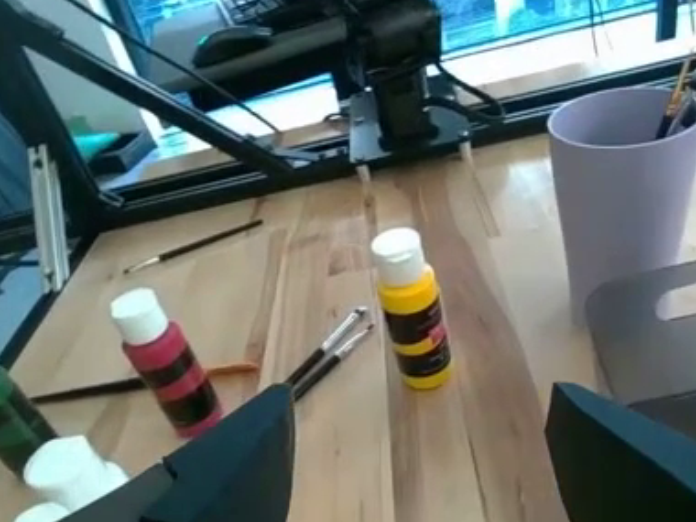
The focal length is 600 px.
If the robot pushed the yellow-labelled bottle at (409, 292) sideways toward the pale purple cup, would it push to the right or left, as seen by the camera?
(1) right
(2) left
(1) right
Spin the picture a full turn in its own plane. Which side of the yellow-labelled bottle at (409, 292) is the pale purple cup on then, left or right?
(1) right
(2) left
(1) right
